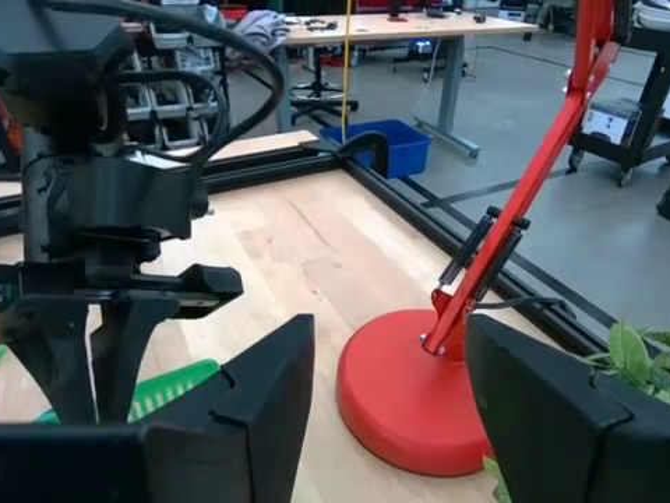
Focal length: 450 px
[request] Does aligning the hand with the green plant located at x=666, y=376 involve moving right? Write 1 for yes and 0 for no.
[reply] 1
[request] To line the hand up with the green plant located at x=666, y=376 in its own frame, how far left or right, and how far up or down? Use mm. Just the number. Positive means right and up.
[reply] [125, -59]
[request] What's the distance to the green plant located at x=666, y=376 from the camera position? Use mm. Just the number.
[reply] 188
